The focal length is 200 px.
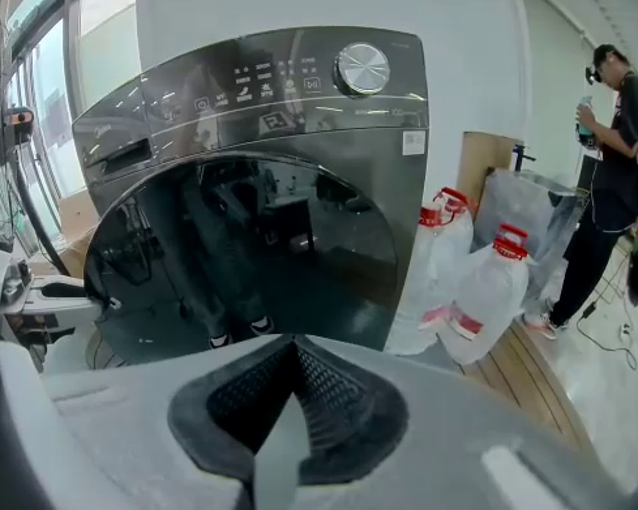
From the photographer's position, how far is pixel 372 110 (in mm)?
208

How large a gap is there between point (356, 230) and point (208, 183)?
22.9 centimetres

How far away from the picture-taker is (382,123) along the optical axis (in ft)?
0.719

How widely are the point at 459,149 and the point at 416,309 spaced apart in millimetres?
1056

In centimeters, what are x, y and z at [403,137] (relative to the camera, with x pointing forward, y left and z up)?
(23.4, -11.9, 15.6)

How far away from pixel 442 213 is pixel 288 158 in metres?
0.444

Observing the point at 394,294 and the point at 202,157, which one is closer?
the point at 202,157

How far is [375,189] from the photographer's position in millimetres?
271

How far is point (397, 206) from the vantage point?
0.965 ft

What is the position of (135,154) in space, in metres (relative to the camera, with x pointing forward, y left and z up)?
(0.190, 0.261, 0.141)

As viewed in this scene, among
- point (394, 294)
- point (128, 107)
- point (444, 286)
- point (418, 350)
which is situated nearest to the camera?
point (128, 107)

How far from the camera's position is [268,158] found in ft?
0.738

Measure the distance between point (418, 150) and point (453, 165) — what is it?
1100 mm

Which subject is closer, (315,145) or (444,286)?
(315,145)

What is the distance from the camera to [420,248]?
474mm

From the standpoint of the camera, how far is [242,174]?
0.235 meters

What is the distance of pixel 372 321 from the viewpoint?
1.496 ft

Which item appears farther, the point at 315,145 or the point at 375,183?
the point at 375,183

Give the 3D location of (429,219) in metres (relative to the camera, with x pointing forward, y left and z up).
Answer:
(0.478, -0.287, 0.086)

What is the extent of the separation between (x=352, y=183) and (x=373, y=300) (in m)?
0.253

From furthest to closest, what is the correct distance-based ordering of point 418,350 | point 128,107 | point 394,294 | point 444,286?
point 418,350
point 444,286
point 394,294
point 128,107

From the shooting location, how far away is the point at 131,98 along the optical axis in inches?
5.74

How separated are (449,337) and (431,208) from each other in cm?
52.2
